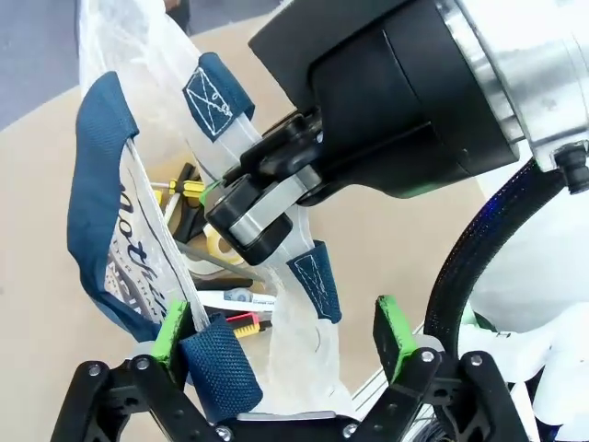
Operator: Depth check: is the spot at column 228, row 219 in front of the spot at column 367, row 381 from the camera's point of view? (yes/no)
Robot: yes
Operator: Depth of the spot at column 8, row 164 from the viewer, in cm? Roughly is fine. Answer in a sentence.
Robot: The depth is 31 cm.
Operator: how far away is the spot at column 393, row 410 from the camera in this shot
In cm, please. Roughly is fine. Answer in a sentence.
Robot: The camera is 8 cm from the spot at column 393, row 410.
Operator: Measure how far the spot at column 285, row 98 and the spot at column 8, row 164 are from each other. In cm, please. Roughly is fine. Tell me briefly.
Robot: approx 42 cm
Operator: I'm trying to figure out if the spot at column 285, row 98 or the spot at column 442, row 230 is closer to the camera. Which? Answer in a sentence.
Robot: It looks like the spot at column 285, row 98 is nearer.
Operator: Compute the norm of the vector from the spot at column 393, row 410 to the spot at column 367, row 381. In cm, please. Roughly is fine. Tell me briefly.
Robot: Roughly 46 cm in a straight line.
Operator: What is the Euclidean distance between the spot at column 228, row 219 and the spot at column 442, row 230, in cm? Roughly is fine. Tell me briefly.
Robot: Close to 55 cm.
